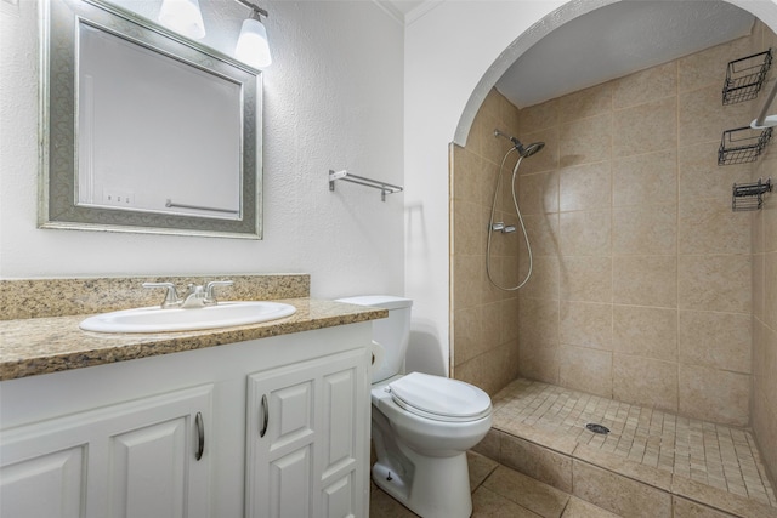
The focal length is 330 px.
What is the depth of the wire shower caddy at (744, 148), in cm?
180.9
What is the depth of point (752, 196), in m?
1.697
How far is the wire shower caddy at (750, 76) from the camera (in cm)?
179.4
